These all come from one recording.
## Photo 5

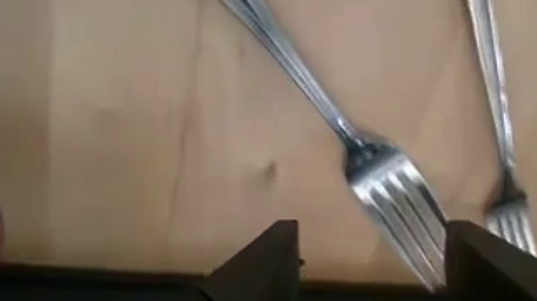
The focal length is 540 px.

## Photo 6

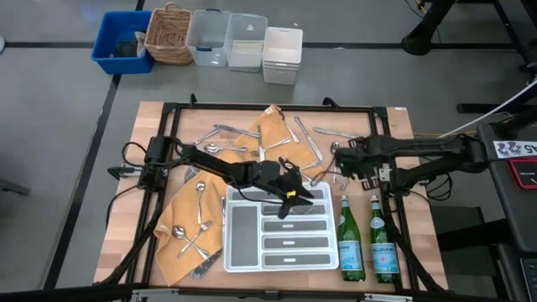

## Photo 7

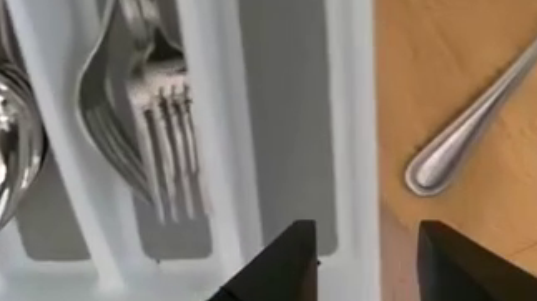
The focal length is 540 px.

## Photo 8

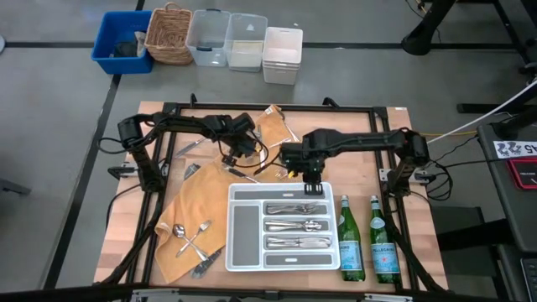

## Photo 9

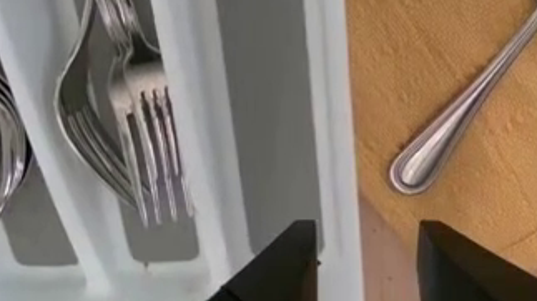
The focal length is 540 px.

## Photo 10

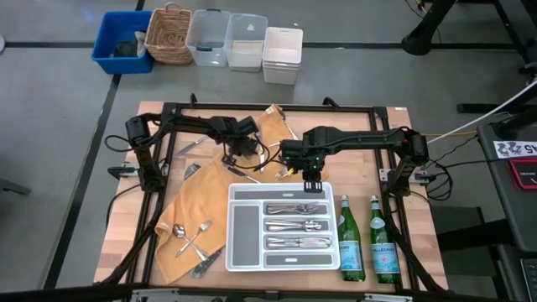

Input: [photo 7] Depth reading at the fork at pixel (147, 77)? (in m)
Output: 0.206 m
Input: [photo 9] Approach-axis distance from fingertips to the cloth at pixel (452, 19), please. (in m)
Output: 0.126 m
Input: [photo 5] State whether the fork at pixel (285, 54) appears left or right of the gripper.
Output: left
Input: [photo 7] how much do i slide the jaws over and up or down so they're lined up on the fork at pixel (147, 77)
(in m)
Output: 0.075 m left, 0.012 m up
